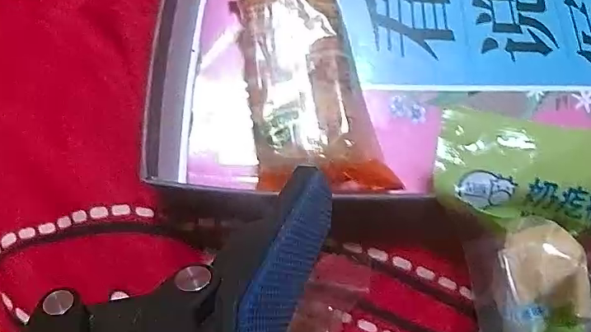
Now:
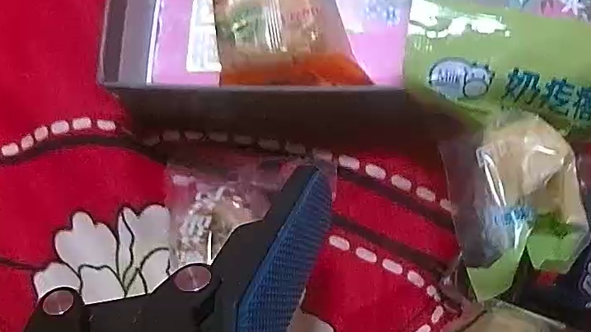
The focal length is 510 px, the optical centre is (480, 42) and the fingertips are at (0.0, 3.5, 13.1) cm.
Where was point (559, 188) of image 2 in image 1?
[572, 288]
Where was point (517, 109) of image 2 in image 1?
[535, 215]
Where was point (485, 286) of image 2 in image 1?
out of view
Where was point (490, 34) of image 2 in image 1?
[514, 147]
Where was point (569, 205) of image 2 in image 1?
[581, 302]
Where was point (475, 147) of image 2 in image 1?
[498, 250]
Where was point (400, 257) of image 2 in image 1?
out of view
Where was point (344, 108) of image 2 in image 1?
[374, 206]
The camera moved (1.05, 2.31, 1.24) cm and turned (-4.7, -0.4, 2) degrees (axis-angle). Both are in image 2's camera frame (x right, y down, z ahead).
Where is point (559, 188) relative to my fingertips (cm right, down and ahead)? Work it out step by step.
Match in image 1: (572, 288)
Lens distortion: too large to triangulate
Depth by eye ≈ 14.0 cm
Right of the camera ≈ 2.2 cm
Down from the camera ≈ 4.2 cm
From the fingertips = (right, down, depth) - fingertips = (2.2, 4.2, 14.0) - (0.0, 3.5, 13.1) = (2.2, 0.7, 0.9) cm
Between the fingers? maybe
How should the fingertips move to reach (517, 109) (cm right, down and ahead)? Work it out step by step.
Match in image 1: (535, 215)
Lens distortion: too large to triangulate
Depth by eye ≈ 15.2 cm
Right of the camera = (x - centre x) * depth / focal length = (517 - 480) * 15.2 / 510 = 1.1 cm
Down from the camera = (y - centre y) * depth / focal length = (109 - 42) * 15.2 / 510 = 2.0 cm
From the fingertips = (right, down, depth) - fingertips = (1.1, 2.0, 15.2) - (0.0, 3.5, 13.1) = (1.1, -1.5, 2.1) cm
Between the fingers? no
